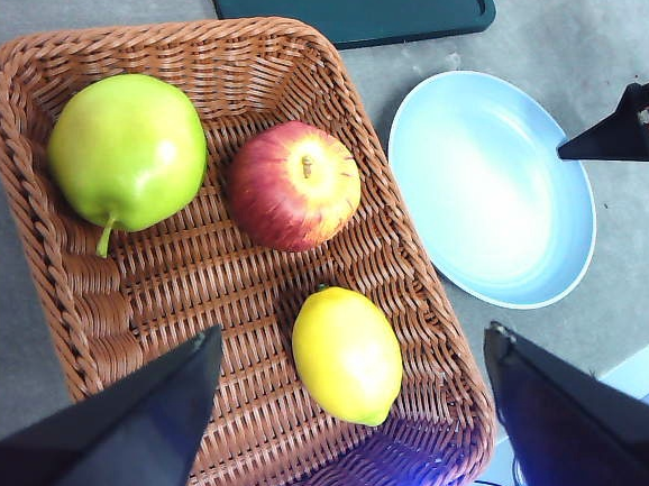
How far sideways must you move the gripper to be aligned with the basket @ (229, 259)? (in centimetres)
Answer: left by 7.7
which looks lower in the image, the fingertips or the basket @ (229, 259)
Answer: the fingertips
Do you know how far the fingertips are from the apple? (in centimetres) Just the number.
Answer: 14.7
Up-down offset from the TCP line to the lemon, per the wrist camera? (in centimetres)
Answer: down by 8.0
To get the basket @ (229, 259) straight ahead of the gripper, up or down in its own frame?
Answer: down
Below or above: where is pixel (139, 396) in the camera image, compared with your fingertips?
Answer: below
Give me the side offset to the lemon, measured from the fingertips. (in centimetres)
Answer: left by 0.5
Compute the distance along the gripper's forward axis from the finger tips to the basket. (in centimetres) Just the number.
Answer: 17.1
